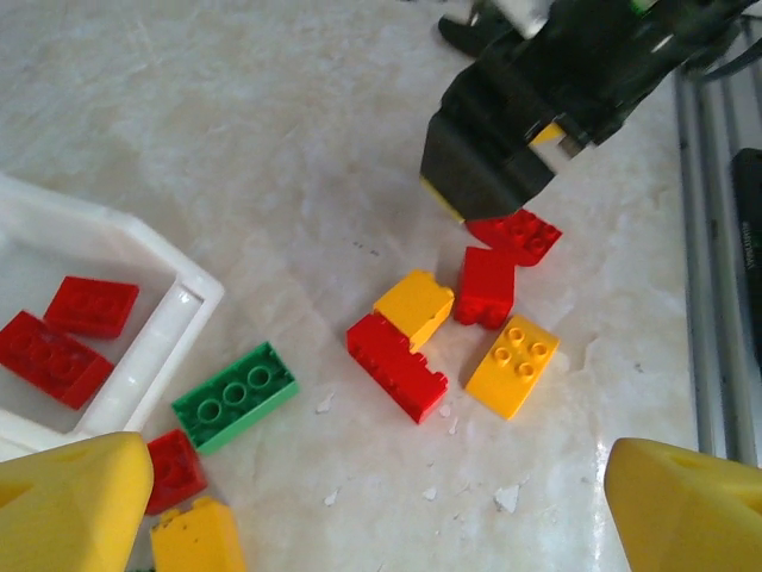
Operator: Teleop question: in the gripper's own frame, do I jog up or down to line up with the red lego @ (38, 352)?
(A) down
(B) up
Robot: (A) down
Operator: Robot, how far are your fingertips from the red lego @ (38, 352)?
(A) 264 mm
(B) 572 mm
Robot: (A) 264 mm
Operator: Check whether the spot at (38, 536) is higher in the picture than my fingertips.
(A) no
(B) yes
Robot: (A) no
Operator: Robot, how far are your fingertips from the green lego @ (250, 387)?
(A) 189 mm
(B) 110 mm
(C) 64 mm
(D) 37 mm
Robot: (A) 189 mm
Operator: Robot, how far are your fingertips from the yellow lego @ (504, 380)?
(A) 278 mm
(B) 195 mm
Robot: (B) 195 mm
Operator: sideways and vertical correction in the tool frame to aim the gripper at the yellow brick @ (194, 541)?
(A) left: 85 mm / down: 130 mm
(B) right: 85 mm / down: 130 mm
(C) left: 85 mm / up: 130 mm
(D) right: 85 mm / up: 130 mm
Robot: (A) left: 85 mm / down: 130 mm
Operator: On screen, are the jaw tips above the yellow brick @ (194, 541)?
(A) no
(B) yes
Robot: (B) yes
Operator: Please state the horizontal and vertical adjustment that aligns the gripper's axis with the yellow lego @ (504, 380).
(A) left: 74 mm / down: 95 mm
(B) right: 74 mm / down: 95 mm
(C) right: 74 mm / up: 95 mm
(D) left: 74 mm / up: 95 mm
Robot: (B) right: 74 mm / down: 95 mm
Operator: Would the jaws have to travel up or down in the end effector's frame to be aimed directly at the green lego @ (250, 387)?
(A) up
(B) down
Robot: (B) down
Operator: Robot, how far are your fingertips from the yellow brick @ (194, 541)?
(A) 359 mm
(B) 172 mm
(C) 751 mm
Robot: (B) 172 mm
